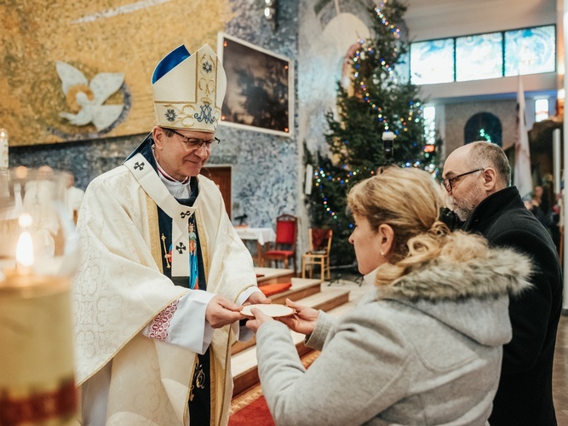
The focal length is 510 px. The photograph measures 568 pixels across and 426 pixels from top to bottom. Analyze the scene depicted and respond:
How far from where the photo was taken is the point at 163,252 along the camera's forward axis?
196cm

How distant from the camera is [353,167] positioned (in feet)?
31.5

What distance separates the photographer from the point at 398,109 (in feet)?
30.4

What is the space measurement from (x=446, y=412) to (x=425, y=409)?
53 millimetres

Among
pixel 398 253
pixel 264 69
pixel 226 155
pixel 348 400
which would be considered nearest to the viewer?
pixel 348 400

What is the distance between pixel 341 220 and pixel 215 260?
24.6 feet

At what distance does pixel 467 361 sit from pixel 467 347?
3cm

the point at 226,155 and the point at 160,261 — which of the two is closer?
the point at 160,261

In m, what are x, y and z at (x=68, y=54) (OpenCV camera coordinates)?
(-4.42, -3.24, 10.46)

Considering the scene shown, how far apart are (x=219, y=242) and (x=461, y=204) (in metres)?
1.15

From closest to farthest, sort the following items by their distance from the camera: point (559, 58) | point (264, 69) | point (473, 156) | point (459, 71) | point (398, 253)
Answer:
point (398, 253) → point (473, 156) → point (264, 69) → point (559, 58) → point (459, 71)

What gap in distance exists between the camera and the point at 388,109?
9250 millimetres

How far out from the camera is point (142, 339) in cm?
178

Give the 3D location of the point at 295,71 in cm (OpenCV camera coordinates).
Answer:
(22, -260, 929)

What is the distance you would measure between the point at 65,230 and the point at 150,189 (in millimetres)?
1542

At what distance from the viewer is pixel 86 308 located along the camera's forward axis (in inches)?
67.7

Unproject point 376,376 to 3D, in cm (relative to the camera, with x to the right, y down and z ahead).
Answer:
(19, 33, 102)

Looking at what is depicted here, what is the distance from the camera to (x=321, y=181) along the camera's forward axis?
9.60 m

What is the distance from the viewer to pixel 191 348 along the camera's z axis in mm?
1701

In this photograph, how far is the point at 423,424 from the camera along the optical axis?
3.48ft

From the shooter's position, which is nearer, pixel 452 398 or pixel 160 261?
pixel 452 398

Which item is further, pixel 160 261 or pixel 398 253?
pixel 160 261

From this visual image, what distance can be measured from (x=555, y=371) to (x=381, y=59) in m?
6.73
